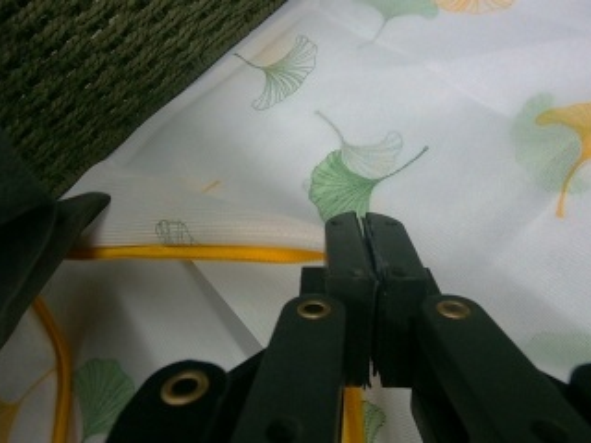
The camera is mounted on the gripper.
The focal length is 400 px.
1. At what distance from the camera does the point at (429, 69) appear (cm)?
The estimated depth of the point at (429, 69) from the camera is 21.2 cm.
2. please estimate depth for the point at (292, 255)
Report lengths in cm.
In camera coordinates, the point at (292, 255) has a depth of 16.9 cm.
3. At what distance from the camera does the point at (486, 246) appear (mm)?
The point at (486, 246) has a depth from the camera of 162 mm.
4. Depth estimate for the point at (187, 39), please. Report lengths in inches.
The distance from the camera to the point at (187, 39) is 10.1 in.
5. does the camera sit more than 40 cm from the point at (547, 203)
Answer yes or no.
No
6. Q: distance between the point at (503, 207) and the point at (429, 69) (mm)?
The direct distance between the point at (503, 207) and the point at (429, 69) works out to 91 mm.
